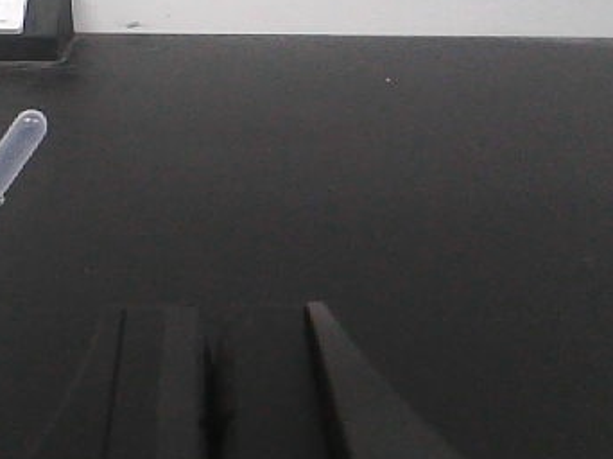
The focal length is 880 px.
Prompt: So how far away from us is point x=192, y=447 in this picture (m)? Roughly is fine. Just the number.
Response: 0.09

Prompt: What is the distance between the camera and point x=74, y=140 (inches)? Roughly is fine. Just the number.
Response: 23

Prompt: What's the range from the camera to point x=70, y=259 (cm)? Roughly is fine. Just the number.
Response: 45

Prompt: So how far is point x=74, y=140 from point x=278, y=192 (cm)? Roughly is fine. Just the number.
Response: 15

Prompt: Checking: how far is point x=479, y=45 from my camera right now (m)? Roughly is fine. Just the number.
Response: 0.81

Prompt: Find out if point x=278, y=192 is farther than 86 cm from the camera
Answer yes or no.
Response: No

